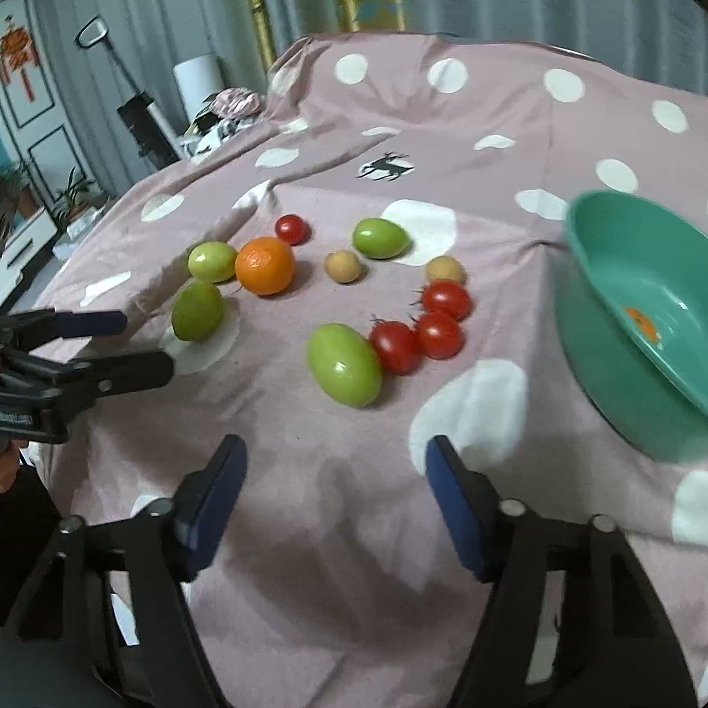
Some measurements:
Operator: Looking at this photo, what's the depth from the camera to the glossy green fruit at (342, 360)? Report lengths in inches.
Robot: 6.7 in from the camera.
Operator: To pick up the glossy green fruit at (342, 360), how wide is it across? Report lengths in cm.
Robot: Maybe 3.4 cm.
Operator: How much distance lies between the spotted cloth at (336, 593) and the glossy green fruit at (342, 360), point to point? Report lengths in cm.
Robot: That's roughly 11.1 cm.
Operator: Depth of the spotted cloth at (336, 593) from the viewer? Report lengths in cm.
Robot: Approximately 11.2 cm.
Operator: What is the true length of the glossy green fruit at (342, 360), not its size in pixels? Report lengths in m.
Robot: Maybe 0.050 m.
